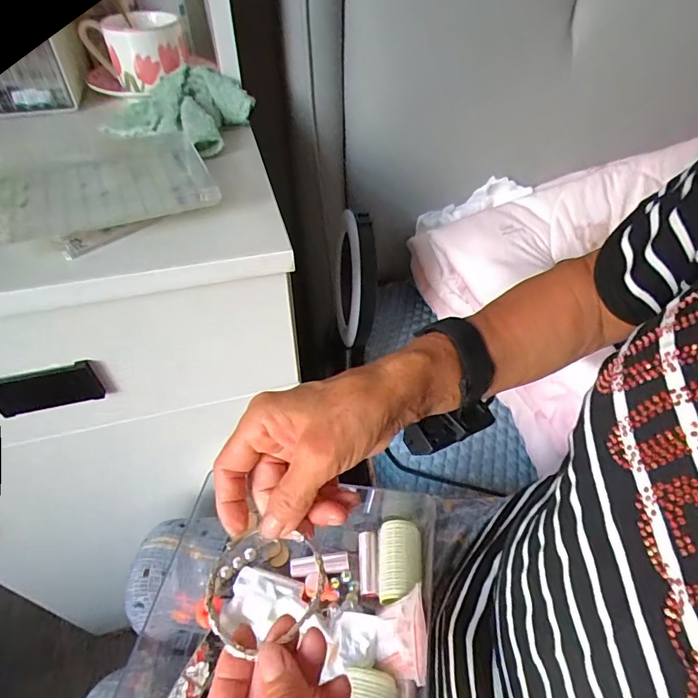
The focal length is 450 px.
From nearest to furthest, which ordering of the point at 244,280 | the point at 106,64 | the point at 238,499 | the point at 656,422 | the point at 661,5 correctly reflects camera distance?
the point at 656,422 → the point at 238,499 → the point at 244,280 → the point at 106,64 → the point at 661,5

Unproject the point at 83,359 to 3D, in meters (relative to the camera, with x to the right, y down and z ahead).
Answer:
(-0.196, 0.008, 0.330)

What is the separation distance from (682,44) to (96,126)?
0.78 metres

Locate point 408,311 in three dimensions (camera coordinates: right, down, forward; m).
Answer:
(0.097, -0.061, 0.726)

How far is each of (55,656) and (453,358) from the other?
0.87 m

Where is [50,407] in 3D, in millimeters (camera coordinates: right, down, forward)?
(-232, 46, 348)

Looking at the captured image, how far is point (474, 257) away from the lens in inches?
22.14

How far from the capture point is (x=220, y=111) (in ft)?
1.38

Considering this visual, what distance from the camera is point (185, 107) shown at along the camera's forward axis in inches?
15.83

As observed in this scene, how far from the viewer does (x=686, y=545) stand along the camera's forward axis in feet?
0.45

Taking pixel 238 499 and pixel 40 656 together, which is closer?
pixel 238 499

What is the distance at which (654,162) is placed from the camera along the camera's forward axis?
62.1cm

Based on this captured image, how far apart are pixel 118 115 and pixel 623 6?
644 millimetres

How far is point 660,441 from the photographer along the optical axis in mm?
152

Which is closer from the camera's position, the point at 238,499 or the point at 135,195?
the point at 238,499

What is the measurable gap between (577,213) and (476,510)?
0.40 meters

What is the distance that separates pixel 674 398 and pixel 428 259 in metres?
0.50

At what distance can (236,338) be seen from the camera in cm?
36.0

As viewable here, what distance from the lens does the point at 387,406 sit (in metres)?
0.25

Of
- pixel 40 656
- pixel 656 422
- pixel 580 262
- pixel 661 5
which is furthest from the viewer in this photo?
pixel 40 656

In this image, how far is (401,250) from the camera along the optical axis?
749mm

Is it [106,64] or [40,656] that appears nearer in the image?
[106,64]

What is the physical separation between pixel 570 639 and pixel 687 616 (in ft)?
0.23
